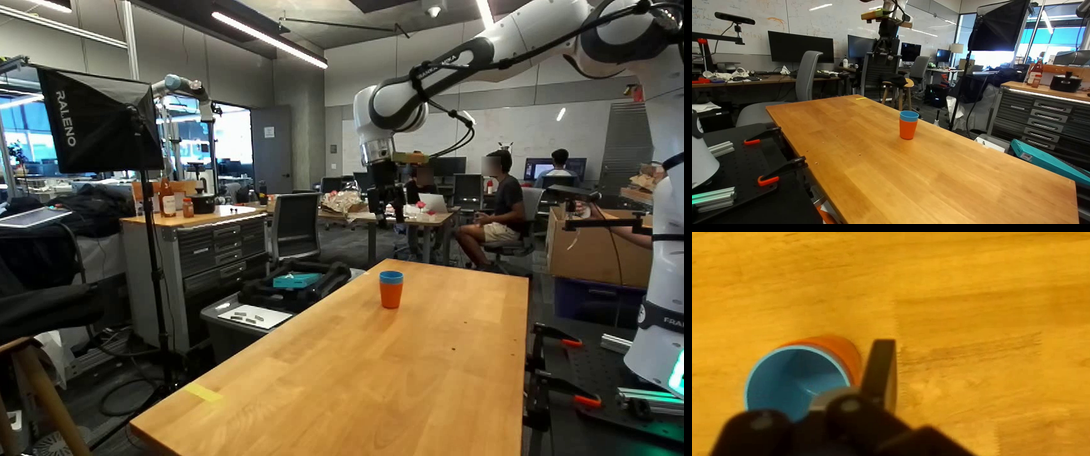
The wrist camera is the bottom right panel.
The segment joining the blue cup located at column 793, row 379 and pixel column 983, row 256 has a length of 20.4 centimetres.
The depth of the blue cup located at column 793, row 379 is 45.0 centimetres.
Pixel column 983, row 256 lies at roughly 42.6 centimetres from the camera.
